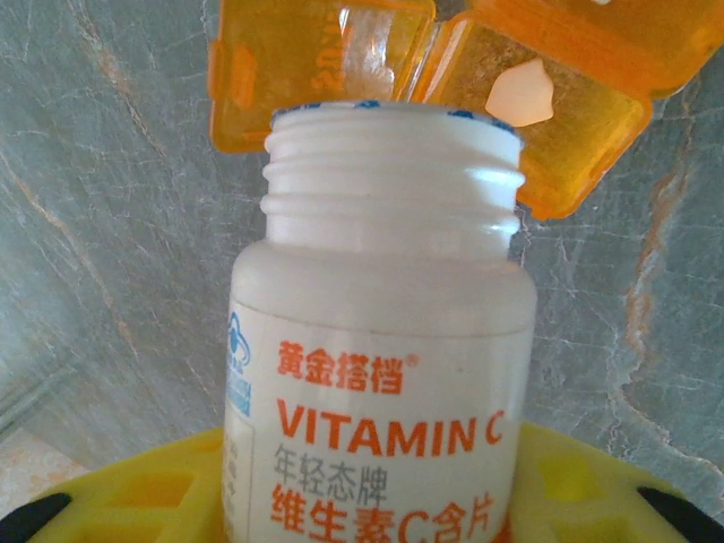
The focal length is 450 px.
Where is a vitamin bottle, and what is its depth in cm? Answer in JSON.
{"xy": [379, 372], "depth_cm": 5.1}
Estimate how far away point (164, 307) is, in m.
0.227
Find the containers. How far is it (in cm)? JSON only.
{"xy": [453, 69], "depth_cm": 8.9}
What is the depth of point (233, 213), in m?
0.164
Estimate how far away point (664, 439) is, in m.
0.139
